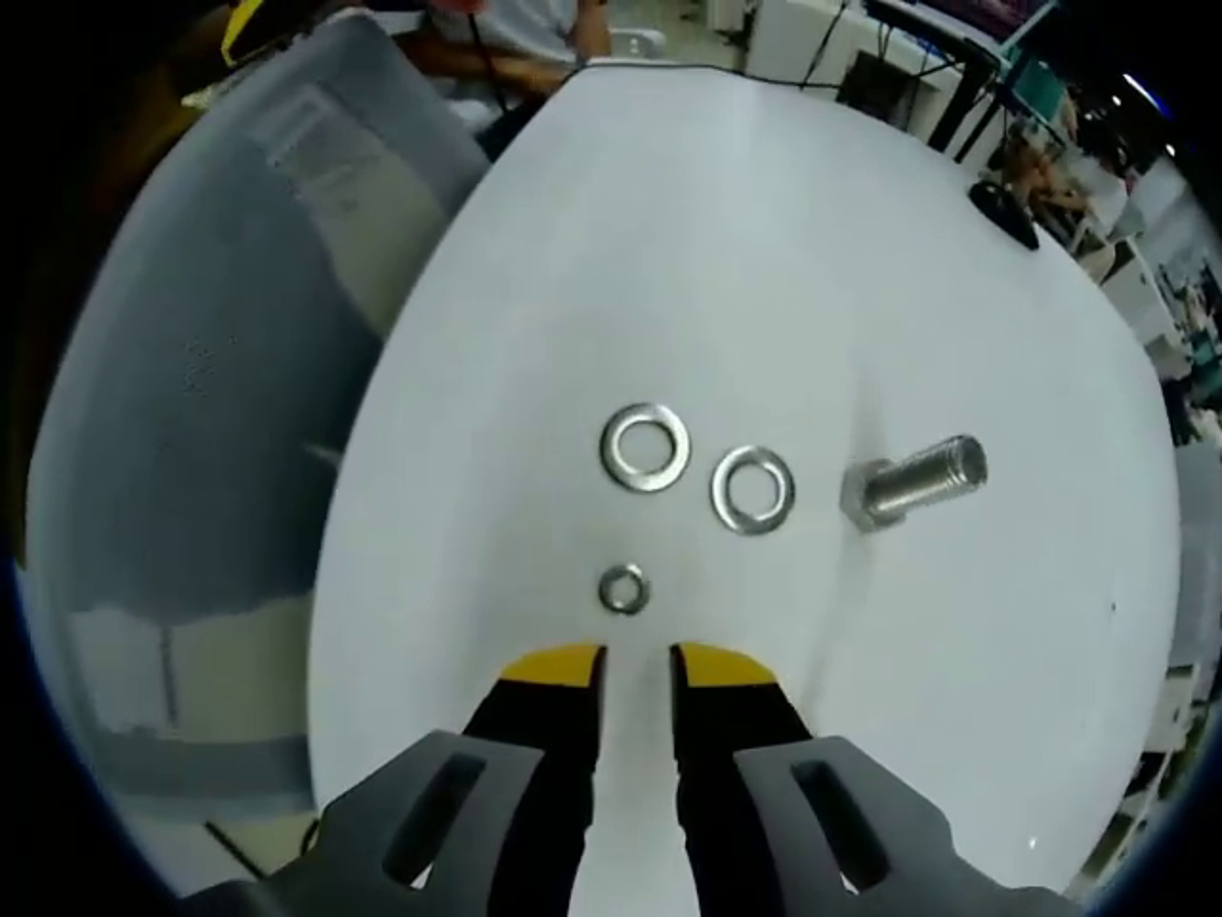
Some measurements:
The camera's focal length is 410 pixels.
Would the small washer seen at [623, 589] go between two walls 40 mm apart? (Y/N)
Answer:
Y
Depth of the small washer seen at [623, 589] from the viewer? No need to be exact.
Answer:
Along the camera's viewing axis, the small washer seen at [623, 589] is 0.15 m out.
